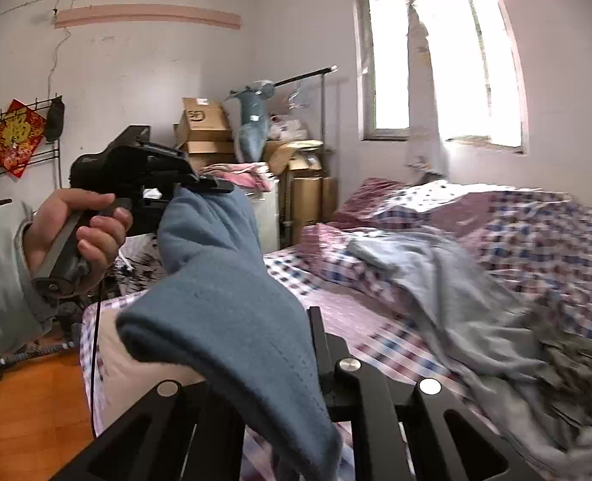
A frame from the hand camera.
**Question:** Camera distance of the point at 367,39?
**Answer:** 122.5 cm.

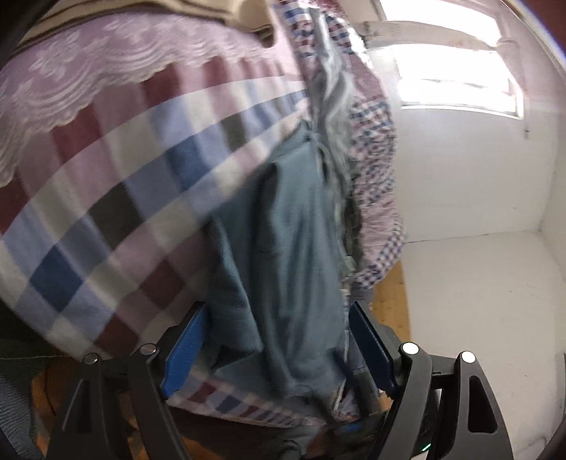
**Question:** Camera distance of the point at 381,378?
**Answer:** 6.6 cm.

